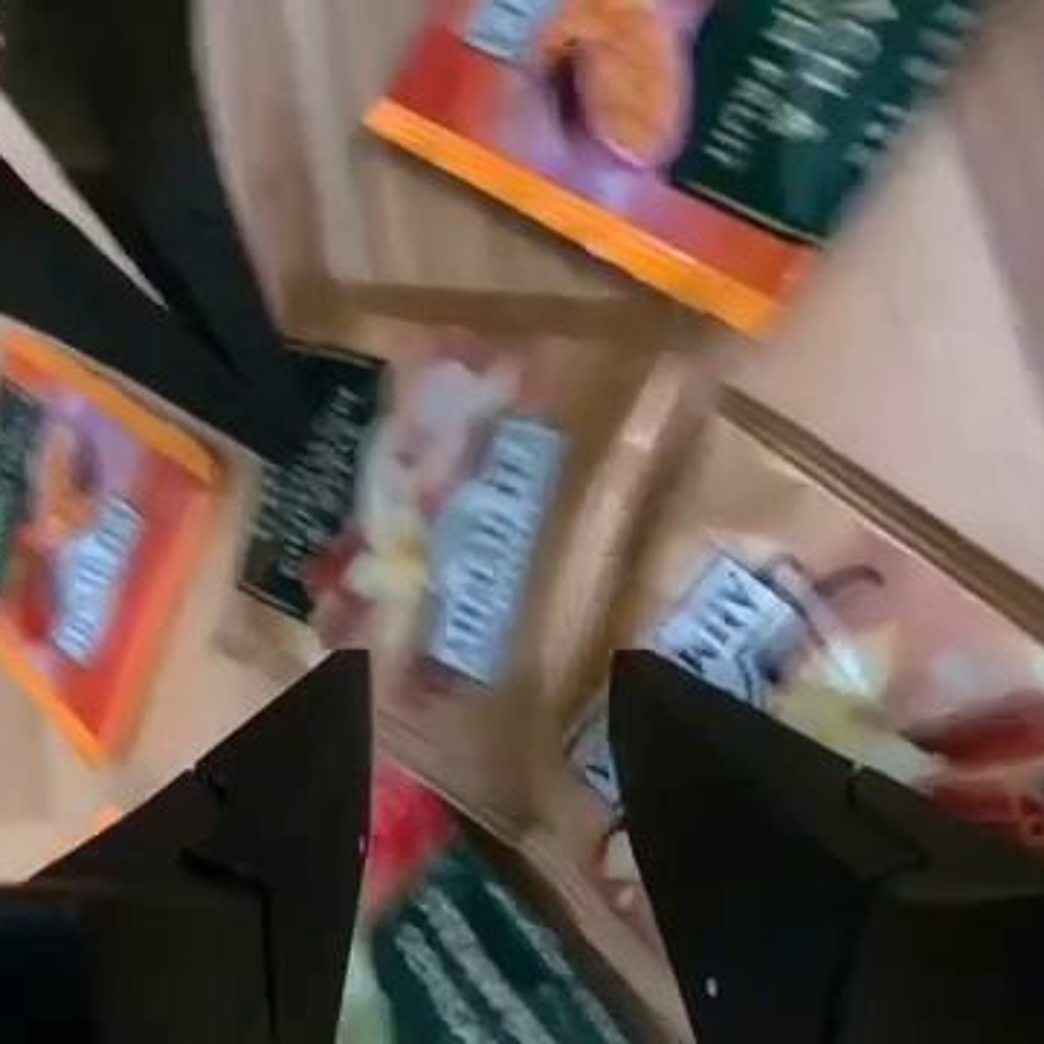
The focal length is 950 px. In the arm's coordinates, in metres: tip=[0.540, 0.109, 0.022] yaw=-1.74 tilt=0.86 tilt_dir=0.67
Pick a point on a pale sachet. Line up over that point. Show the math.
Pale sachet: pixel (459, 537)
Where the gripper would land: (578, 681)
Gap right in the picture ≈ -0.019 m
Gap up in the picture ≈ 0.020 m
Picture right, in the arm's axes = (cos(yaw), sin(yaw)) = (cos(-1.74), sin(-1.74)) = (-0.168, -0.986)
Picture up, in the arm's axes = (-sin(yaw), cos(yaw)) = (0.986, -0.168)
Move = gap right × picture right + gap up × picture up = -0.019 × (-0.168, -0.986) + 0.020 × (0.986, -0.168) = (0.023, 0.015) m
Goal = tip + move = (0.540, 0.109) + (0.023, 0.015) = (0.563, 0.124) m
Length of the move = √(0.023² + 0.015²) = 0.027 m
Lined up already (within 0.02 m)? 0.027 ≥ 0.02, so no
